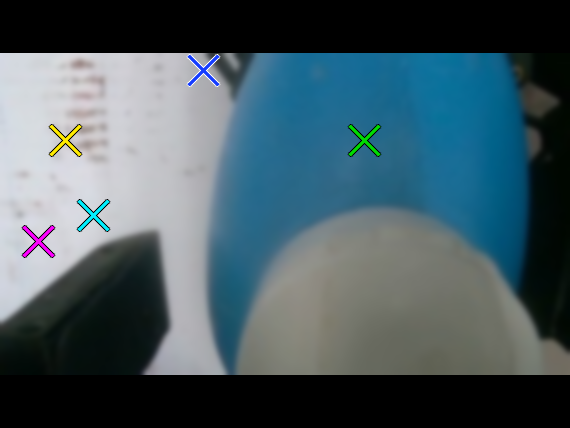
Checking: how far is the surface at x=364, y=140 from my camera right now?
~6.8 centimetres

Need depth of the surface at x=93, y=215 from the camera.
~38.2 centimetres

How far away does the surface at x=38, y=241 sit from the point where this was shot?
~38.5 centimetres

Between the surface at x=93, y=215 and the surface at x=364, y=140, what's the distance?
~35.7 centimetres

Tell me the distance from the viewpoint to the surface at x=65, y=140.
~37.4 centimetres

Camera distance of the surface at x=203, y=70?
~36.6 centimetres

